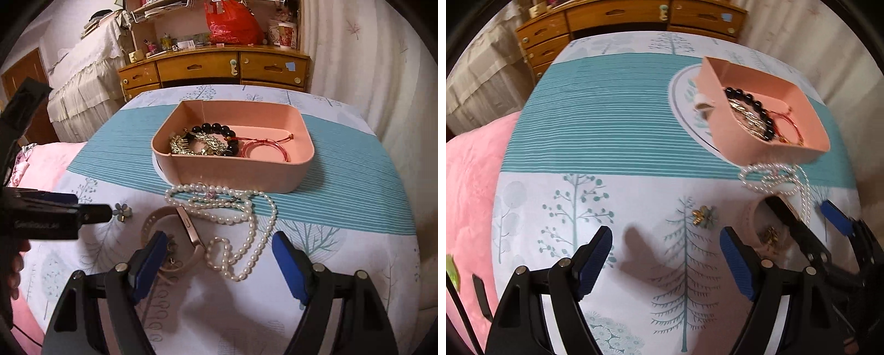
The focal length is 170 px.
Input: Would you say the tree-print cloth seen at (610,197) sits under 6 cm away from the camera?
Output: No.
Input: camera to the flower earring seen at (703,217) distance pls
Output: 14.8 cm.
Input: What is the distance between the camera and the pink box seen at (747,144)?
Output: 13.4 cm.
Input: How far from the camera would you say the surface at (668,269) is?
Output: 13.2 cm.
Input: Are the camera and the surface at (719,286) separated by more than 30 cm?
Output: No.
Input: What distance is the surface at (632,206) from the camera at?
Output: 14.7 cm.
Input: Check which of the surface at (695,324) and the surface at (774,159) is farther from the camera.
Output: The surface at (774,159).
